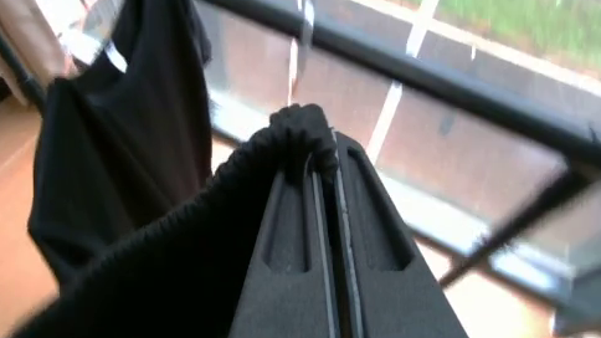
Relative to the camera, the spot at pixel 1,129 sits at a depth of 1.57 m.
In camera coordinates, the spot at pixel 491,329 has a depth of 1.24 m.
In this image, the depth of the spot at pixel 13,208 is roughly 1.41 m.
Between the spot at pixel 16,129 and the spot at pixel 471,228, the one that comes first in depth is the spot at pixel 471,228.
